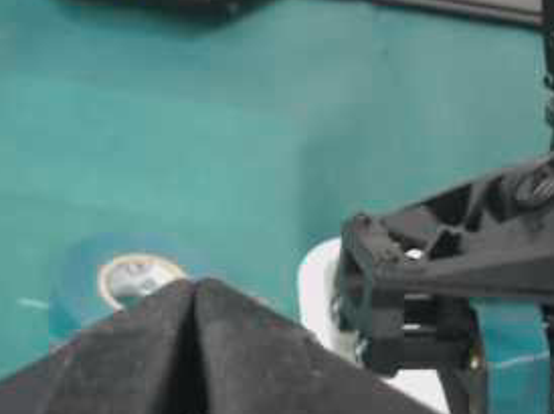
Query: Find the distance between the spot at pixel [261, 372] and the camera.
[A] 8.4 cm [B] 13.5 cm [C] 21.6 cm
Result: [A]
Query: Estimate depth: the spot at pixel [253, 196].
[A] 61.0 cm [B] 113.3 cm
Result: [A]
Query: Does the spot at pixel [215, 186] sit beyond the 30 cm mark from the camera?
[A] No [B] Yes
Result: [B]
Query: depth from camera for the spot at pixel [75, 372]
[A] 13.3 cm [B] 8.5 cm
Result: [B]
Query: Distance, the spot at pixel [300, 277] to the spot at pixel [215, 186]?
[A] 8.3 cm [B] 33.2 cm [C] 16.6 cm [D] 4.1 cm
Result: [A]
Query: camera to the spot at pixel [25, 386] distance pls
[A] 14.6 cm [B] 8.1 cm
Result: [B]
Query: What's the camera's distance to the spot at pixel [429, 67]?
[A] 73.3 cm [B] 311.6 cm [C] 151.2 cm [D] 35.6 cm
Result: [A]
